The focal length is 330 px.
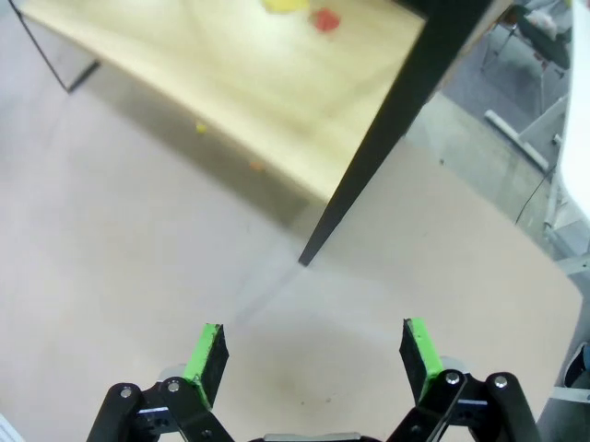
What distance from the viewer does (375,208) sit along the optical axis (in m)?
0.361

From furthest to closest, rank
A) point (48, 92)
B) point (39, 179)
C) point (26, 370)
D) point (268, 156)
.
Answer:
1. point (48, 92)
2. point (39, 179)
3. point (26, 370)
4. point (268, 156)

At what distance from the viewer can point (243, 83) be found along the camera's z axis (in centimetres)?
19.9

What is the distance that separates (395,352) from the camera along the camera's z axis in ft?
1.061

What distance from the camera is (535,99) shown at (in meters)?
1.611

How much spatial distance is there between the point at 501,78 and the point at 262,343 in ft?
6.917

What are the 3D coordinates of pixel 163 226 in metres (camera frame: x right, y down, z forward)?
(-0.137, -0.003, 0.334)

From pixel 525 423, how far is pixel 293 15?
0.906 ft

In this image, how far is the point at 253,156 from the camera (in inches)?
7.63

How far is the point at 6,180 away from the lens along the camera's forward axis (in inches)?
12.78

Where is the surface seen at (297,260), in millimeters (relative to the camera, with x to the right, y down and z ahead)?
(4, 32, 338)

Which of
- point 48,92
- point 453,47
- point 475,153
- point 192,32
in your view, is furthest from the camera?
point 475,153

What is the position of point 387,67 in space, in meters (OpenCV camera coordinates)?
(0.068, -0.116, 0.215)

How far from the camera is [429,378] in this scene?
0.097 meters

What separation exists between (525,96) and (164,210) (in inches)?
85.87

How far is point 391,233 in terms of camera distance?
35.6 cm

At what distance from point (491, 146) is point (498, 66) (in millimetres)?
674

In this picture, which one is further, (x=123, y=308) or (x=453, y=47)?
(x=123, y=308)

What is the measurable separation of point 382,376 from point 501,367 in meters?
0.163

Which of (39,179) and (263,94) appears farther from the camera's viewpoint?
(39,179)

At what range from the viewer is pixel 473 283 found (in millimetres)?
351

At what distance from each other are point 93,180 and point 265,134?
10.29 inches
